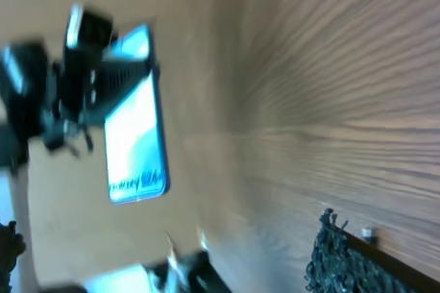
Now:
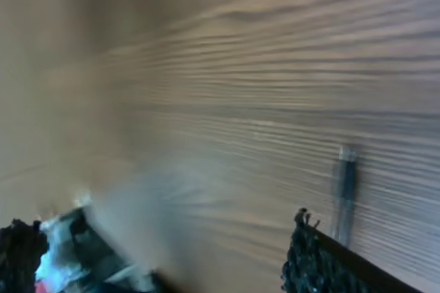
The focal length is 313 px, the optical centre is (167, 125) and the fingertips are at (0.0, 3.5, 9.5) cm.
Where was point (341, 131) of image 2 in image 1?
[365, 216]
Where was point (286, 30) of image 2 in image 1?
[328, 149]
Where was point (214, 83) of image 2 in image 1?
[293, 171]
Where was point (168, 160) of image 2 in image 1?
[269, 220]
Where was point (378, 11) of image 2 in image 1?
[373, 152]
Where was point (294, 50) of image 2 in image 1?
[334, 162]
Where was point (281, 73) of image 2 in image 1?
[329, 174]
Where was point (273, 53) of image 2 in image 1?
[323, 161]
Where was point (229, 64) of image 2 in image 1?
[300, 162]
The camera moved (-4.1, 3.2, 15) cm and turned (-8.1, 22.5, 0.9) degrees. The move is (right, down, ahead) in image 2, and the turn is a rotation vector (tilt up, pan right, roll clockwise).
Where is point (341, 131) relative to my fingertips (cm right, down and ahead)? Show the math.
Match in image 1: (365, 216)
Lens distortion: small
Without the rotation = (365, 216) rotated by (8.1, -22.5, -0.9) degrees = (219, 158)
Shift in x = 219 − 341 = -122 px
Pixels from centre = 219 − 167 = 52 px
Depth = (focal length × move right − pixels from centre × move ahead) / shift = (313 × (-4.1) − 52 × 15) / (-122) = (-1283.3 − 780) / (-122) = -2063.3 / (-122) = 16.9 cm
Right of the camera = (x − centre x) × depth / focal length = (341 − 167) × 16.9 / 313 = 9.4 cm
Down from the camera = (y − centre y) × depth / focal length = (131 − 125) × 16.9 / 313 = 0.3 cm
Offset = (right, down, depth) − fingertips = (9.4, 0.3, 16.9) − (0.0, 3.5, 9.5) = (9.4, -3.2, 7.4) cm
Between the fingers? no
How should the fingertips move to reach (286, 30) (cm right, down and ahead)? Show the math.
Match in image 1: (328, 149)
Lens distortion: small
Without the rotation = (328, 149) rotated by (8.1, -22.5, -0.9) degrees = (193, 103)
Shift in x = 193 − 286 = -93 px
Pixels from centre = 193 − 167 = 26 px
Depth = (focal length × move right − pixels from centre × move ahead) / shift = (313 × (-4.1) − 26 × 15) / (-93) = (-1283.3 − 390) / (-93) = -1673.3 / (-93) = 18.0 cm
Right of the camera = (x − centre x) × depth / focal length = (286 − 167) × 18.0 / 313 = 6.8 cm
Down from the camera = (y − centre y) × depth / focal length = (30 − 125) × 18.0 / 313 = -5.5 cm
Offset = (right, down, depth) − fingertips = (6.8, -5.5, 18.0) − (0.0, 3.5, 9.5) = (6.8, -9.0, 8.5) cm
Between the fingers? no
